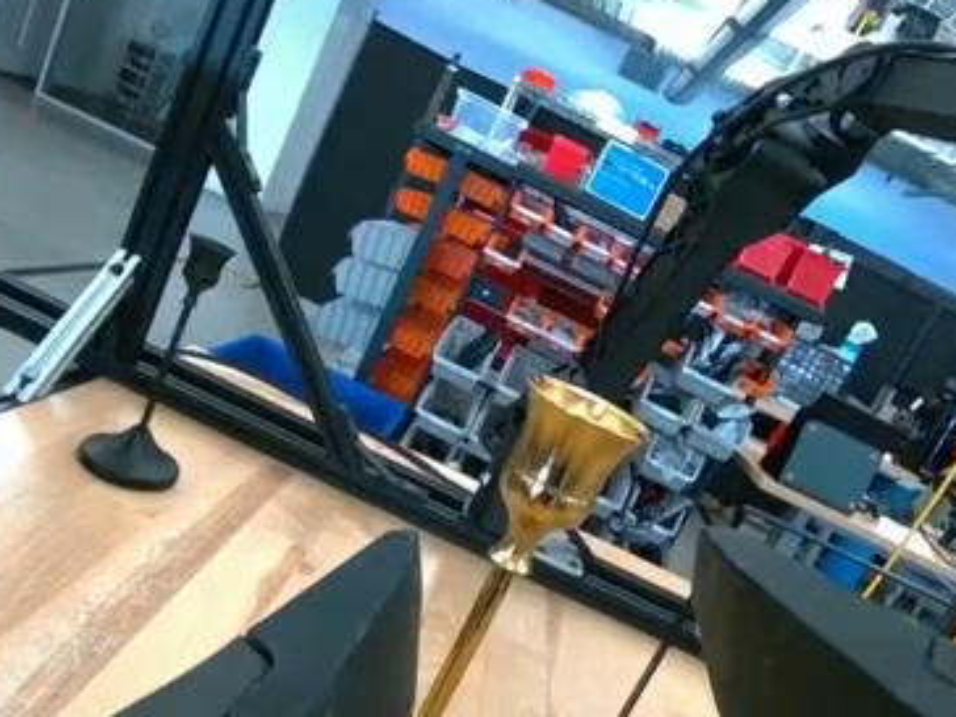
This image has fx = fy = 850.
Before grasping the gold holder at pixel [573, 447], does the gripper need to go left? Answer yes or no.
No

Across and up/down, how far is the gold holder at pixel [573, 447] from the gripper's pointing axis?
0.013 m to the right and 0.022 m down

